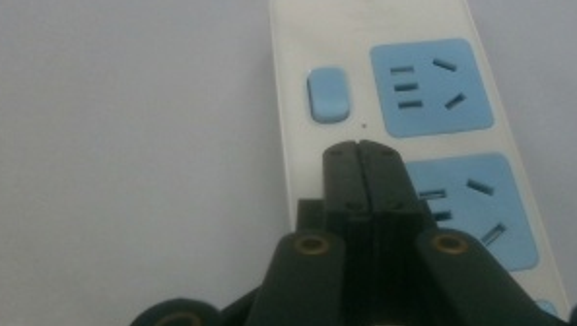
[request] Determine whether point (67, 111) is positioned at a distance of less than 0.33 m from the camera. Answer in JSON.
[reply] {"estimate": true}
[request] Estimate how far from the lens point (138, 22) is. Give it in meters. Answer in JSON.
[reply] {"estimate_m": 0.180}
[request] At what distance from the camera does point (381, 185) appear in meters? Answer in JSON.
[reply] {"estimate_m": 0.082}
